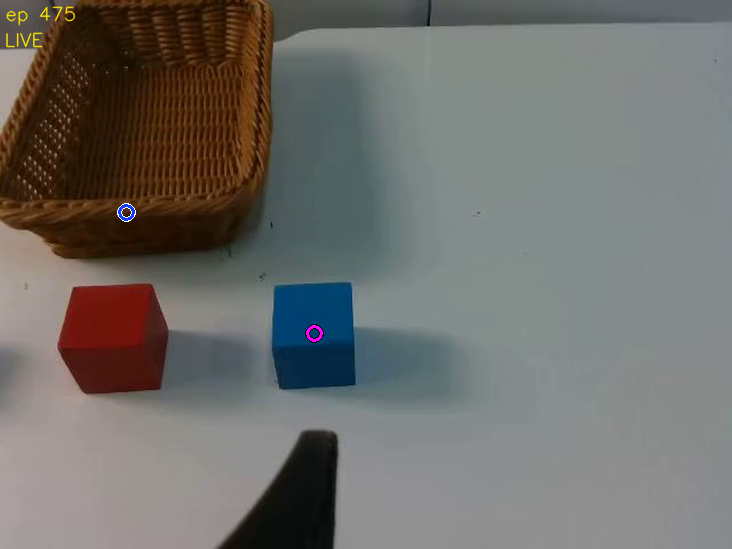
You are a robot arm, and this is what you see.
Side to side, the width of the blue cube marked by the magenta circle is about 5.0 cm.
